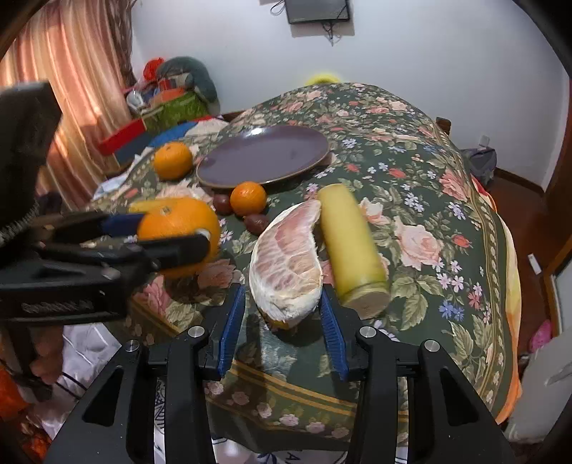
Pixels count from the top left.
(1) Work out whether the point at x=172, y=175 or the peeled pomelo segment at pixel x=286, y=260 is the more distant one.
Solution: The point at x=172, y=175.
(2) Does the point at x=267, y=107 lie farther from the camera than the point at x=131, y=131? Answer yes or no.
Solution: No.
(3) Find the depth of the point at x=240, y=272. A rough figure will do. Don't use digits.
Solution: Seventeen centimetres.
